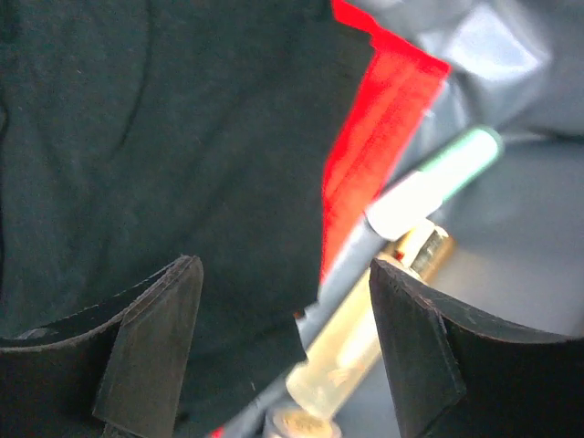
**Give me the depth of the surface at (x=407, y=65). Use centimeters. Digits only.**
22.8

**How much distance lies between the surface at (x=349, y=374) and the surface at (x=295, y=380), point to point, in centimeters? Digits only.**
4.1

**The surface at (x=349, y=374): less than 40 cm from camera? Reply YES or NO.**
YES

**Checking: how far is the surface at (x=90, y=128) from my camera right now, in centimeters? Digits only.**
20.9

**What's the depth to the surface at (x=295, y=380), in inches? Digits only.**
10.6

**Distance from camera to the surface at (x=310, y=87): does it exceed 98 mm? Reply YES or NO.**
YES

